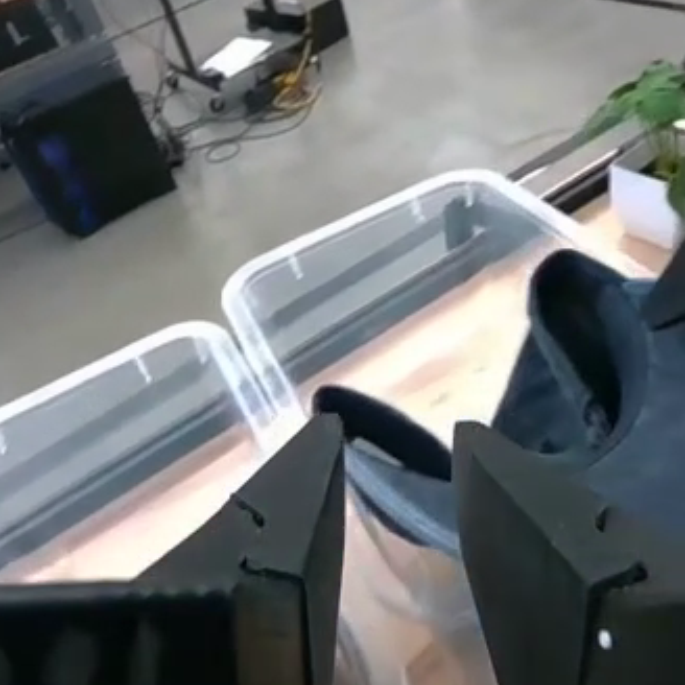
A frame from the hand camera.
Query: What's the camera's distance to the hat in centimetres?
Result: 26 cm
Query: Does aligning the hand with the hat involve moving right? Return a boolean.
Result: true
